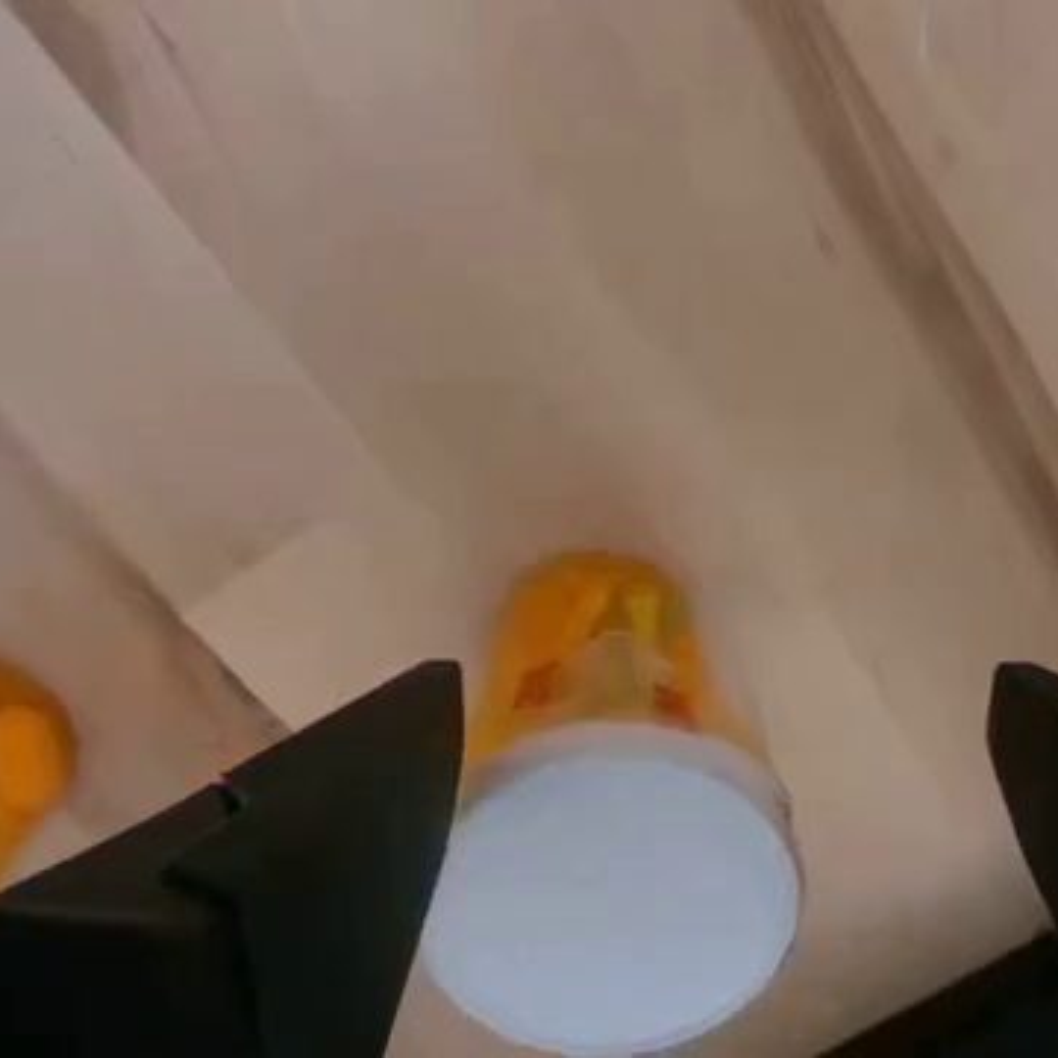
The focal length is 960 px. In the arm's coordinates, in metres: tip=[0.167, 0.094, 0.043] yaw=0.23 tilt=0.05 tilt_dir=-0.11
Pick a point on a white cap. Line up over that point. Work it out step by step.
White cap: at (603, 809)
Spot straight below the gripper: (688, 504)
Gap right in the image: about -0.015 m
Gap up in the image: about -0.009 m
Image right, in the arm's axes = (cos(yaw), sin(yaw)) = (cos(0.23), sin(0.23)) = (0.974, 0.228)
Image up, in the arm's axes = (-sin(yaw), cos(yaw)) = (-0.228, 0.974)
Move = gap right * image right + gap up * image up = -0.015 * (0.974, 0.228) + (-0.009) * (-0.228, 0.974) = (-0.013, -0.012) m
Goal = tip + move = (0.167, 0.094) + (-0.013, -0.012) = (0.154, 0.082) m
Length of the move = sqrt((-0.013)^2 + (-0.012)^2) = 0.018 m
Lined up to begin with (within 0.02 m)? 0.018 < 0.02, so yes
